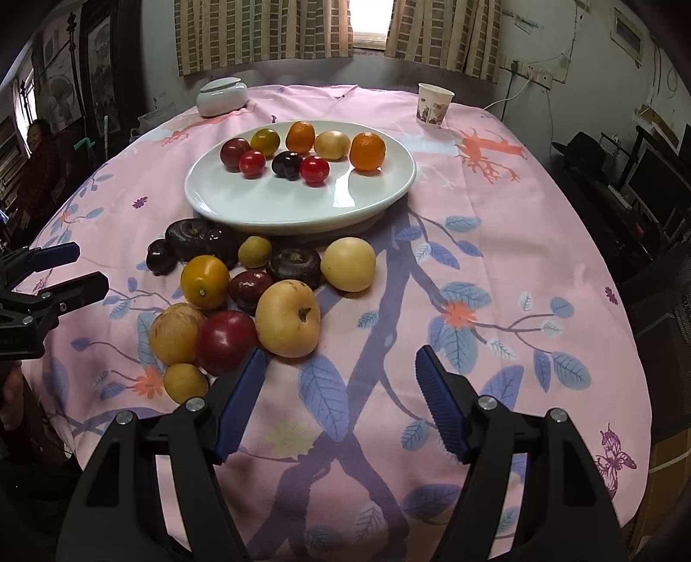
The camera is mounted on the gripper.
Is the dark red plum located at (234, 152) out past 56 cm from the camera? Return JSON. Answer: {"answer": false}
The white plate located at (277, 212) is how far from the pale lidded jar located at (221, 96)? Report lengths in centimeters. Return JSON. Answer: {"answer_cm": 49.6}
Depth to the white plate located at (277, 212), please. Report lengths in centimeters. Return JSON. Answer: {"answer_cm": 24.0}
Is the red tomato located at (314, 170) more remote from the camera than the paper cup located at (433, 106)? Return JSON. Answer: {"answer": false}
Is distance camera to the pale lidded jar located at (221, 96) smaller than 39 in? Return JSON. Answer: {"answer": true}
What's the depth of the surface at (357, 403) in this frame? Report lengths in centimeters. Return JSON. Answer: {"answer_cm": 14.2}
